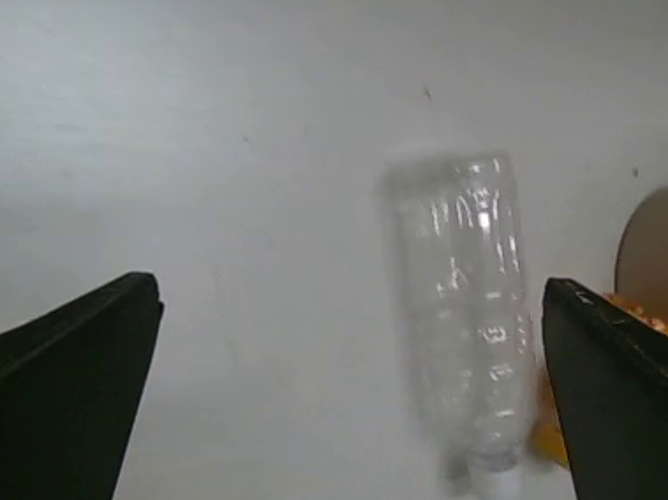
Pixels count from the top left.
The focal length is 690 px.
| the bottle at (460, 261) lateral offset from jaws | right: 2.5in |
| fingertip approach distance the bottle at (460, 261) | 7.3in |
